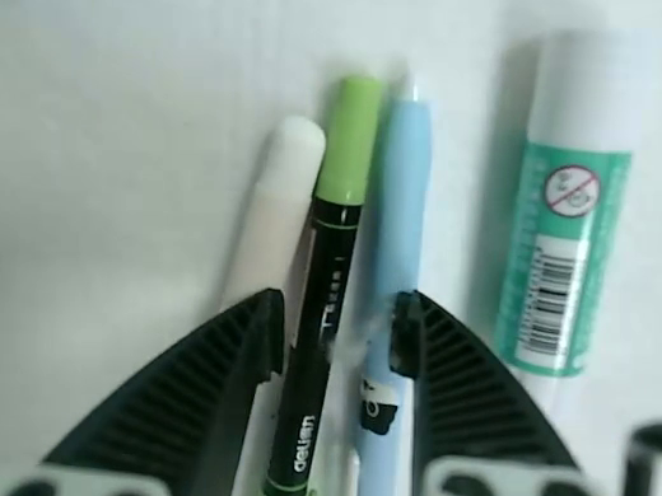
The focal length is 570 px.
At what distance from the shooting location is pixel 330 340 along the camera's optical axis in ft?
0.515

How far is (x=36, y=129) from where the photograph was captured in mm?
145

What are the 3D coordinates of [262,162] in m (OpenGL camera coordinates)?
(-0.018, 0.023, -0.152)

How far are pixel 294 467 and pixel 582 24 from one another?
142 mm

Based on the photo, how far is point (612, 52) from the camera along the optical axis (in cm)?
13.1

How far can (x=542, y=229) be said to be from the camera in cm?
14.6

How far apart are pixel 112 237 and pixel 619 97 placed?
0.132 metres

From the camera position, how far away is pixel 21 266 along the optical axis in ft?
0.518

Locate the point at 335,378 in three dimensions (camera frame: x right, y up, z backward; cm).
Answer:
(0.1, -3.9, -17.4)

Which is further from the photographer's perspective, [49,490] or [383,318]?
[383,318]

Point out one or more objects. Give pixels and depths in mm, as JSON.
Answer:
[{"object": "green pen", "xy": [339, 219], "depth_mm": 146}]

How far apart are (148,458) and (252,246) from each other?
7.1 cm

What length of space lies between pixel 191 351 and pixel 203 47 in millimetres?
76

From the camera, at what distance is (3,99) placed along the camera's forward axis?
0.467ft

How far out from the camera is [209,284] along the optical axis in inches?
6.40

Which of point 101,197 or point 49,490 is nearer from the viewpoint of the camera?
point 49,490

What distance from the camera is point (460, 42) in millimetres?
143
